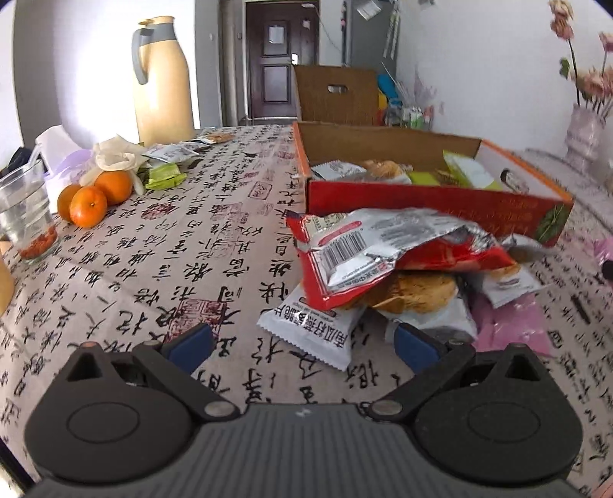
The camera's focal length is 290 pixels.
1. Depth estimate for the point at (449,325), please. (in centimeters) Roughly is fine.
14
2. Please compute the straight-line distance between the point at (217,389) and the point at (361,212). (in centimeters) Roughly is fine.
14
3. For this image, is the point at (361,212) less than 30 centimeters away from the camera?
yes
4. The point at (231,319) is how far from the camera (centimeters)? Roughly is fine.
19
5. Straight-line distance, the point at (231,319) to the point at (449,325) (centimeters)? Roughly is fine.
14
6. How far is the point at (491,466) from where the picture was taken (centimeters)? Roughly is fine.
3
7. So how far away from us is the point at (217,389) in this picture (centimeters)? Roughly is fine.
15
